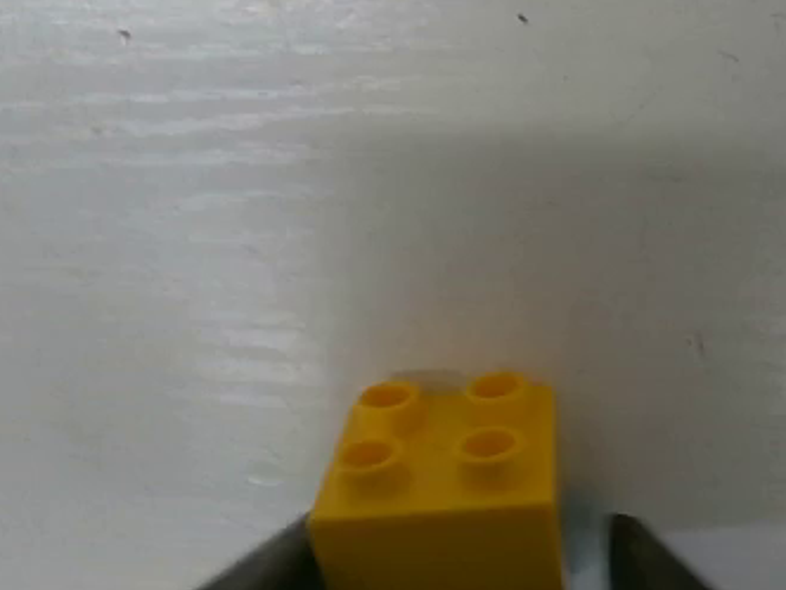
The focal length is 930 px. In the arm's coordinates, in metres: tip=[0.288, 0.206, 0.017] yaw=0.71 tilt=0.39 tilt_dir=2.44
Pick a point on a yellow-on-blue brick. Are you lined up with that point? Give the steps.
Yellow-on-blue brick: at (443, 543)
Spot straight below the gripper: (469, 536)
Gap right in the image ≈ 0.000 m
Gap up in the image ≈ 0.018 m
Image right, in the arm's axes = (cos(yaw), sin(yaw)) = (cos(0.71), sin(0.71)) = (0.758, 0.652)
Image up, in the arm's axes = (-sin(yaw), cos(yaw)) = (-0.652, 0.758)
Move = gap right * image right + gap up * image up = 0.000 * (0.758, 0.652) + 0.018 * (-0.652, 0.758) = (-0.012, 0.014) m
Goal = tip + move = (0.288, 0.206) + (-0.012, 0.014) = (0.276, 0.220) m
Distance to move = sqrt((-0.012)^2 + 0.014^2) = 0.018 m
Lined up (within 0.02 m)? 0.018 < 0.02, so yes
